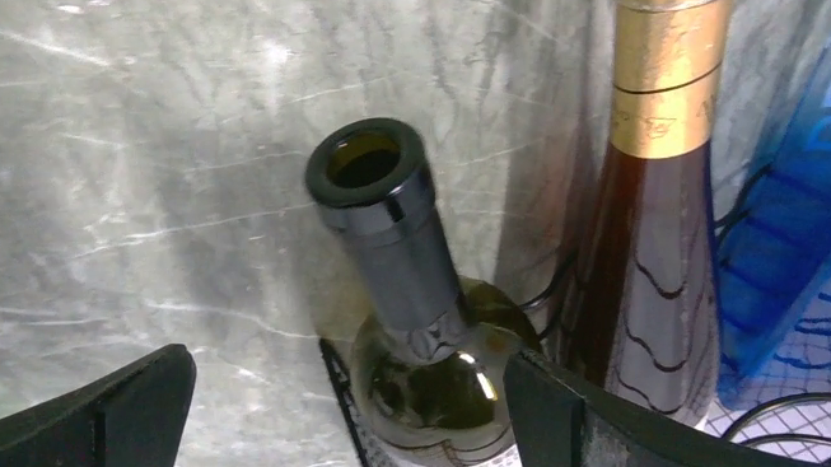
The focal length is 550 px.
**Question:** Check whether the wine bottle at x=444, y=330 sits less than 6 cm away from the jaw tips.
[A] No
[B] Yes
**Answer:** B

